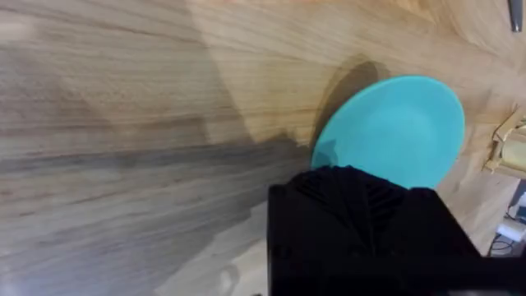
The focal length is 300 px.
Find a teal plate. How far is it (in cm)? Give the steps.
Position in the image: (391, 135)
Endpoints: (333, 114), (462, 142)
Size in the image = sqrt((462 - 333)**2 + (142 - 114)**2) = 132 px
Physical size ~ 8.2 cm
Distance = focal length * physical size / size in the image = 300 * 8.2 / 132 = 18.6 cm
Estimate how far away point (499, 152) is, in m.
0.53
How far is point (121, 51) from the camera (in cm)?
10.7
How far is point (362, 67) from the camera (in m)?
0.20
